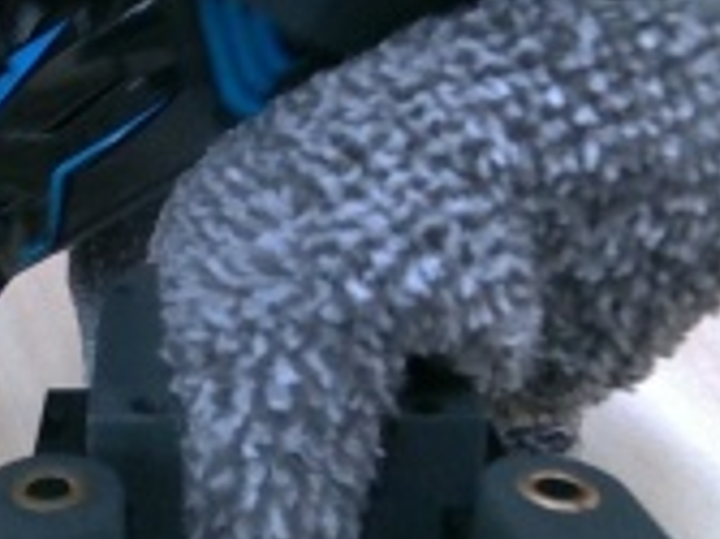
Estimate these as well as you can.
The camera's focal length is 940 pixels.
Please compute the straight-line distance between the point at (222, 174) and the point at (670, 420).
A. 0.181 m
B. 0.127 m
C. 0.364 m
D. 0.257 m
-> B
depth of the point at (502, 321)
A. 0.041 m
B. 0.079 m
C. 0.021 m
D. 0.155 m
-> B
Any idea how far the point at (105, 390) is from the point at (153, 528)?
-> 0.012 m
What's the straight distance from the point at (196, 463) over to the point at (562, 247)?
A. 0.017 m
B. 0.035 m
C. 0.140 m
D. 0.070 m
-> B
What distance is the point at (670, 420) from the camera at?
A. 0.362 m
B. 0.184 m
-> B
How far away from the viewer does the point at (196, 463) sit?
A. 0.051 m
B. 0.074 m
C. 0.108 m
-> B
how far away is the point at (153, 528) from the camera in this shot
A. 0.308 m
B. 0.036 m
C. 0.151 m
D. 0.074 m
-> D
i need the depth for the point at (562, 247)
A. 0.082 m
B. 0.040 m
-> A
